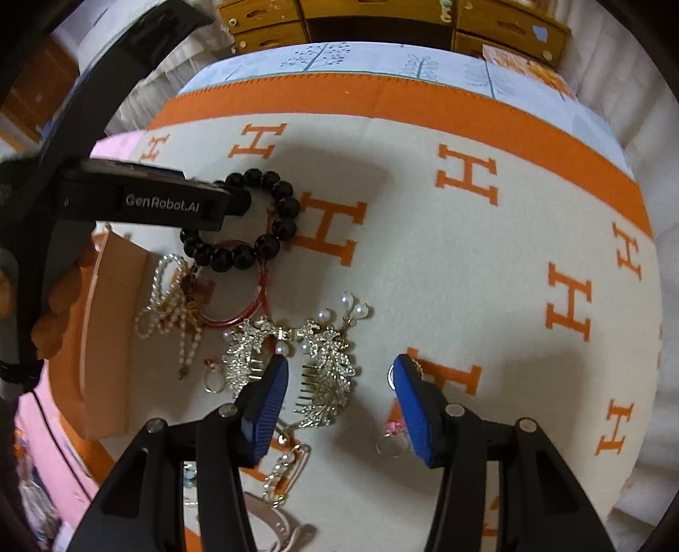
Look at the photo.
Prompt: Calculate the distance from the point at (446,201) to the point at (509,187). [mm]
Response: 56 millimeters

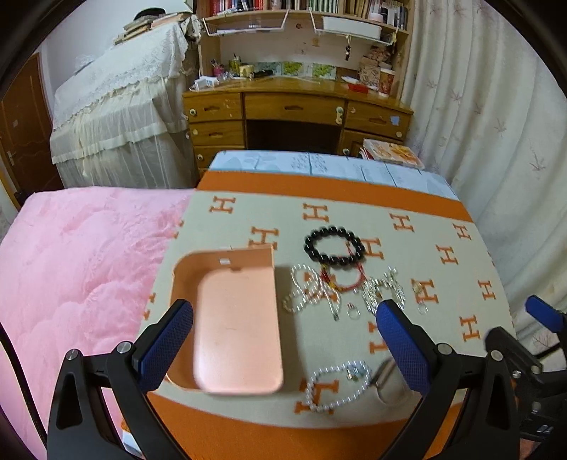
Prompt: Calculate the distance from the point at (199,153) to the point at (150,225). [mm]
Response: 801 millimeters

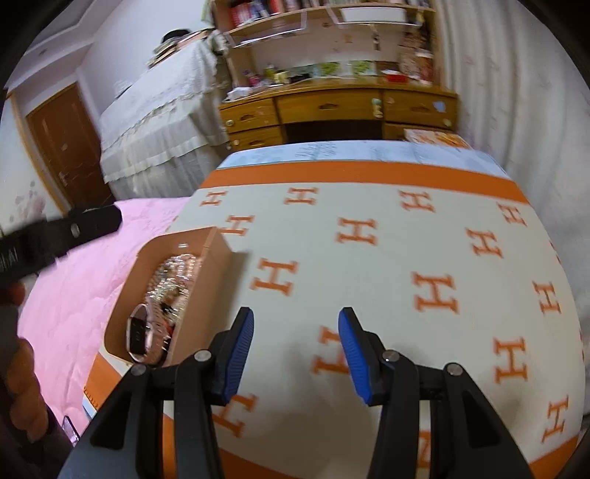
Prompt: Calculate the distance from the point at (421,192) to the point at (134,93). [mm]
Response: 1993 millimeters

